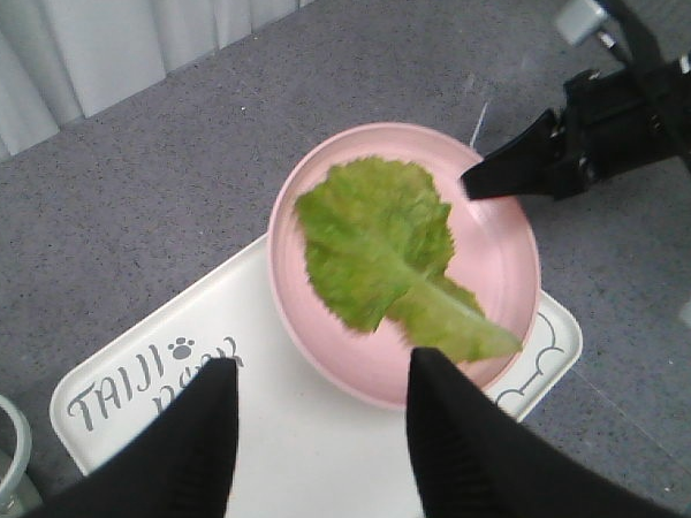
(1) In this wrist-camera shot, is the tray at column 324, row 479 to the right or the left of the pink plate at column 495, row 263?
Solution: left
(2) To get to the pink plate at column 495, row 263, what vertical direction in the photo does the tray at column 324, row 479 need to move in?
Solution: up
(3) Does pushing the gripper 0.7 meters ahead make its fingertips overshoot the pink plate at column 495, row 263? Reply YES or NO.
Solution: YES
